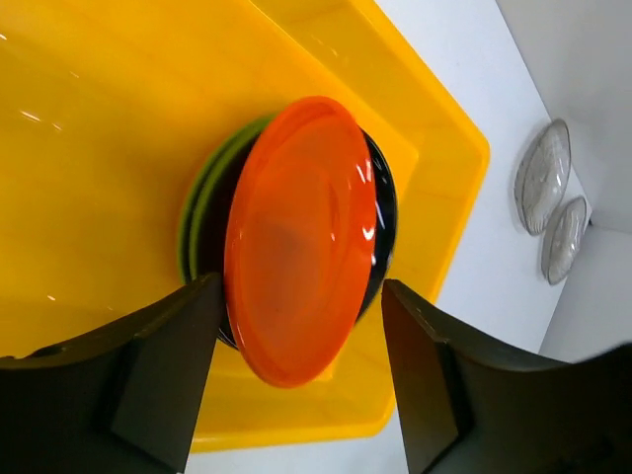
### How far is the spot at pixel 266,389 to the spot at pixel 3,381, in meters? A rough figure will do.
That's roughly 0.25 m.

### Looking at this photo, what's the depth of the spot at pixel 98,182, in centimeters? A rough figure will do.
The depth is 19 cm.

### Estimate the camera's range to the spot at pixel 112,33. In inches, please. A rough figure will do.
Looks like 7 in.

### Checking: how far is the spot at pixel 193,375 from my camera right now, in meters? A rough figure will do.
It's 0.12 m away.

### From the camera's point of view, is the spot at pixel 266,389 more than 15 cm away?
Yes.

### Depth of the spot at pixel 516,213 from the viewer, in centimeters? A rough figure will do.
Maybe 51 cm.

